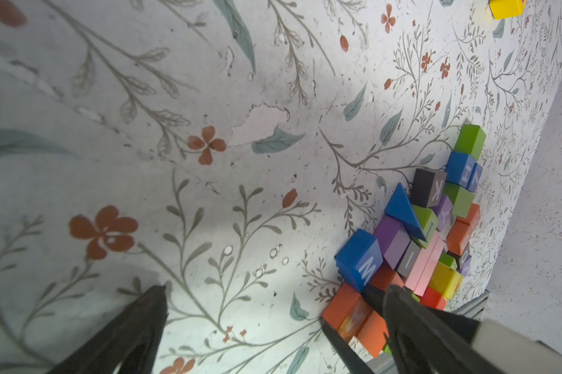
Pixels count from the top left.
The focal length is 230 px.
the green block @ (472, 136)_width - 29 millimetres.
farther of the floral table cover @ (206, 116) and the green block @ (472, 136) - The green block.
